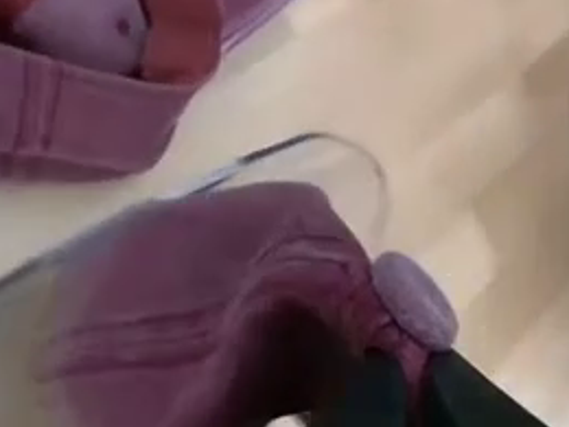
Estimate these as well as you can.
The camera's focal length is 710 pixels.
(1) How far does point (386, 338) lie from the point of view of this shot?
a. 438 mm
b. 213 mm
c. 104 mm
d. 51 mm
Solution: c.
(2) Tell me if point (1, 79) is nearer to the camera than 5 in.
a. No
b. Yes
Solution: a.
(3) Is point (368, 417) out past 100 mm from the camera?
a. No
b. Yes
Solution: a.
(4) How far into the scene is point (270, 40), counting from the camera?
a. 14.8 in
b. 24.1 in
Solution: a.
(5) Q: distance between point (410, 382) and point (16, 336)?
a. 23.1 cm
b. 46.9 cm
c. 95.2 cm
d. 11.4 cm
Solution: a.
